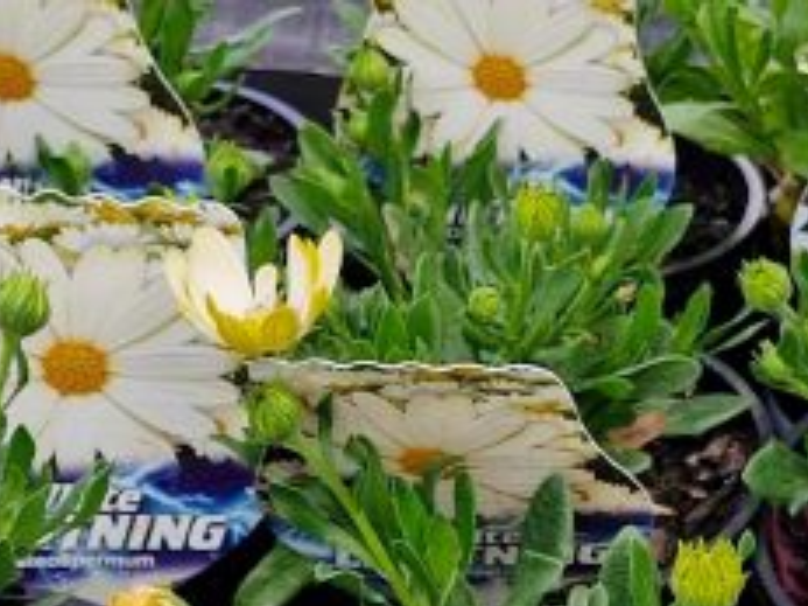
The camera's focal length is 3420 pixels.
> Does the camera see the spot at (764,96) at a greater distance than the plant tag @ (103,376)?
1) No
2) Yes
2
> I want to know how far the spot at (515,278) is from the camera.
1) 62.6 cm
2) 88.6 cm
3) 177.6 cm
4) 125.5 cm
2
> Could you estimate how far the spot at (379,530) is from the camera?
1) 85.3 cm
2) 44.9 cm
1
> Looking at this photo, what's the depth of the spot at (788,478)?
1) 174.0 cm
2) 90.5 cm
2
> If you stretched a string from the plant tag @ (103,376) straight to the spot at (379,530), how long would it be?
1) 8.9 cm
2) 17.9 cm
1
